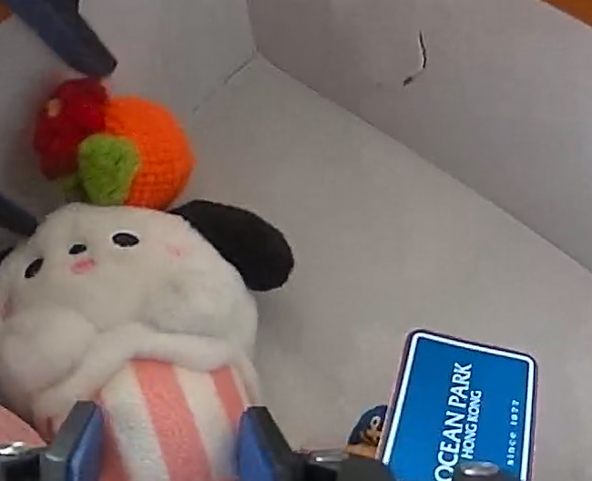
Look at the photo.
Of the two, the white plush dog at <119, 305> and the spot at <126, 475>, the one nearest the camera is the spot at <126, 475>.
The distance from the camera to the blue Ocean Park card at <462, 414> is 16.8 cm.
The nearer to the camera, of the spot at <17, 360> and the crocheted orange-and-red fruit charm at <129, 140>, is the spot at <17, 360>.
